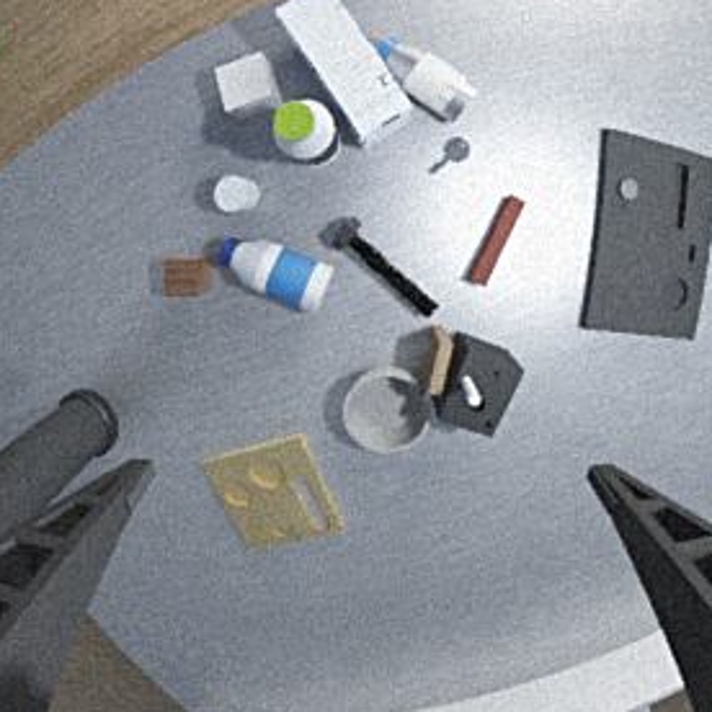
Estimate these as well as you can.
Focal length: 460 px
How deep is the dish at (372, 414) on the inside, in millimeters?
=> 36
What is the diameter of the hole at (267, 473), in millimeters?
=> 43
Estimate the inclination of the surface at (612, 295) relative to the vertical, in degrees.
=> 90
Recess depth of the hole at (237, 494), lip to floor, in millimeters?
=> 9
